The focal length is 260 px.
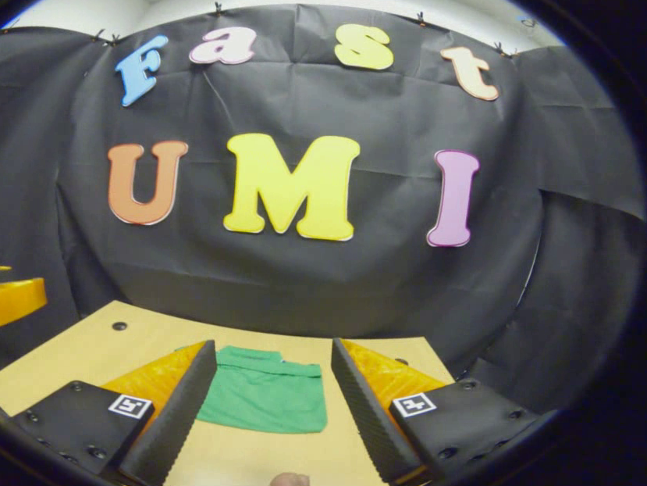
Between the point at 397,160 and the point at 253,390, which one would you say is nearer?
the point at 253,390

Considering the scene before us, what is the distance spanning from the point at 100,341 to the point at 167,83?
3.195 feet

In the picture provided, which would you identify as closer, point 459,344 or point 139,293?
point 139,293

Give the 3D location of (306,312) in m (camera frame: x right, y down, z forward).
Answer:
(-0.045, 0.235, 0.718)

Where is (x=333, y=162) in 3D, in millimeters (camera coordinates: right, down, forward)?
(35, -250, 660)

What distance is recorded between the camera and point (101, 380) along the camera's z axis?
0.300 meters

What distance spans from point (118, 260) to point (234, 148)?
56.1 cm

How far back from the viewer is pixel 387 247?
68.5cm

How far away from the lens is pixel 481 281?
743 mm

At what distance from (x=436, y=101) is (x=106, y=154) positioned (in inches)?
46.87

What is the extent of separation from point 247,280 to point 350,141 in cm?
54.1

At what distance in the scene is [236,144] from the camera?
0.631 metres

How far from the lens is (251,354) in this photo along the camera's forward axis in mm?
599

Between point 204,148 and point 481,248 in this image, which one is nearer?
point 204,148

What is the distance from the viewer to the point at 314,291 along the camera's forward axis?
27.47 inches

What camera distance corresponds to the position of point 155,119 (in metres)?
0.579

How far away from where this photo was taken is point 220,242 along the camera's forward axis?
25.32 inches

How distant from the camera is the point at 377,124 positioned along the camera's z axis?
0.674m

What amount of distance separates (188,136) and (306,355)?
0.815 metres

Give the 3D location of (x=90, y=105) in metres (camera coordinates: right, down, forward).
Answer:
(-0.825, -0.598, 0.470)

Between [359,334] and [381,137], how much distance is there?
0.689 metres
